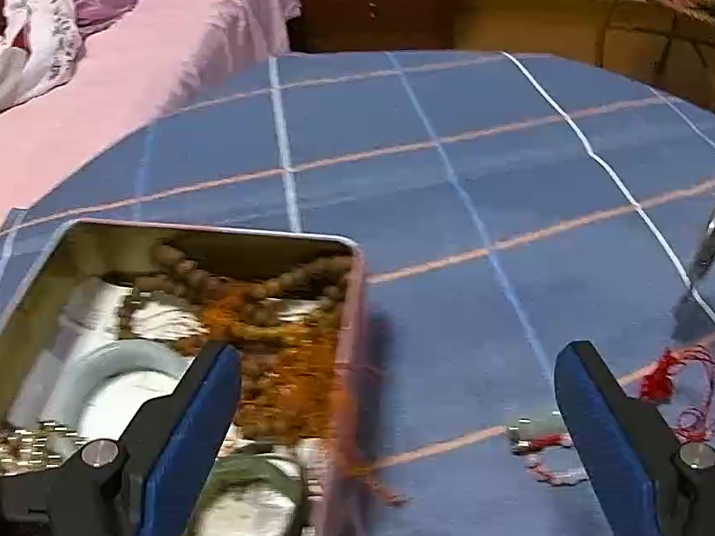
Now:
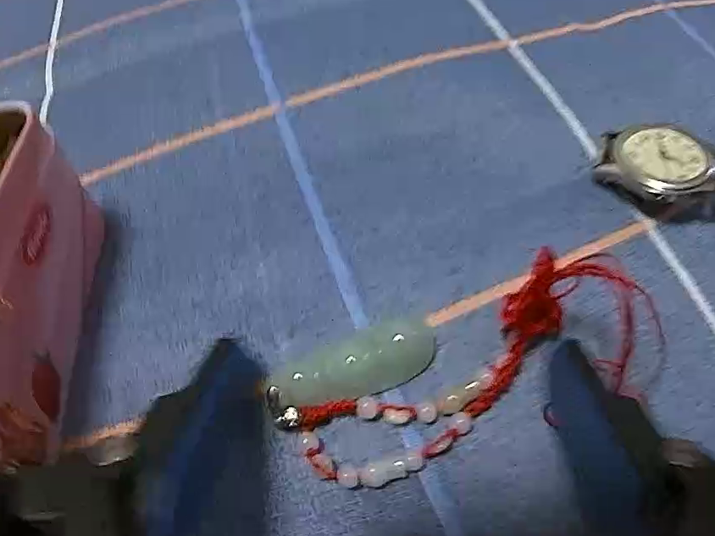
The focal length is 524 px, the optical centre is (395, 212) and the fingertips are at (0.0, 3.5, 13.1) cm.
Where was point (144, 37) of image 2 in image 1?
[364, 175]
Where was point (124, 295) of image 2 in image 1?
[397, 369]
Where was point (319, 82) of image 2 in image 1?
[513, 232]
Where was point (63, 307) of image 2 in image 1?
[363, 376]
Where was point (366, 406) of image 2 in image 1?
[565, 438]
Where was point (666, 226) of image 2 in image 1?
out of view
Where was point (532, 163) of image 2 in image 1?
[654, 295]
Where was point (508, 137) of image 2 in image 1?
[638, 276]
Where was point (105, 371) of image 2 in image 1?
[391, 418]
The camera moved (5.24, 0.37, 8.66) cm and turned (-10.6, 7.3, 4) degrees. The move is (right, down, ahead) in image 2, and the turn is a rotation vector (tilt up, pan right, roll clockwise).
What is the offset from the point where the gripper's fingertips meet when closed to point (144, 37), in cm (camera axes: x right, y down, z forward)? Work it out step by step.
Same point in image 1: (364, 175)
Lens distortion: too large to triangulate
Depth by eye ~ 19.4 cm
Right of the camera ~ -10.6 cm
Down from the camera ~ -7.4 cm
Offset = (right, down, depth) - fingertips = (-10.6, -7.4, 19.4) - (0.0, 3.5, 13.1) = (-10.6, -10.9, 6.3) cm
Between the fingers? no
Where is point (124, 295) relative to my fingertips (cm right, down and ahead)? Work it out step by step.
Same point in image 1: (397, 369)
Lens distortion: too large to triangulate
Depth by eye ~ 13.1 cm
Right of the camera ~ -7.6 cm
Down from the camera ~ 2.3 cm
Offset = (right, down, depth) - fingertips = (-7.6, 2.3, 13.1) - (0.0, 3.5, 13.1) = (-7.6, -1.2, 0.0) cm
Between the fingers? no
